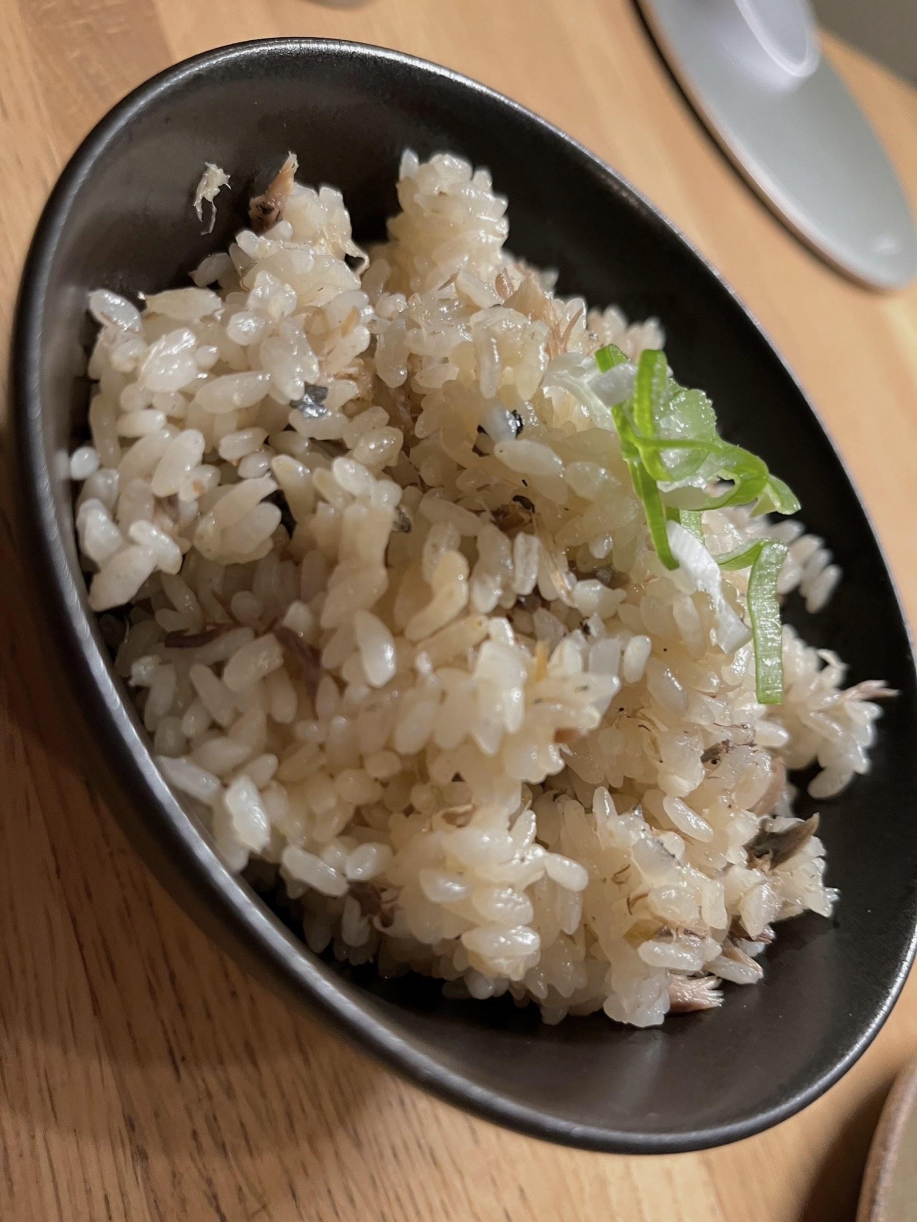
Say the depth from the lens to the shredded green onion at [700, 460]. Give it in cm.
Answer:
13.1 centimeters
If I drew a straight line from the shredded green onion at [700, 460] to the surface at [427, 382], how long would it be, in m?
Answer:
0.027 meters
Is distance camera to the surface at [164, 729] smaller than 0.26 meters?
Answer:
yes
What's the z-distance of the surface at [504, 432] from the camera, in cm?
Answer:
13.0 centimeters
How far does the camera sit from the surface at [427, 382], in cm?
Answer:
13.5 centimeters
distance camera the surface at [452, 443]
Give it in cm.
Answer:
13.3 centimeters
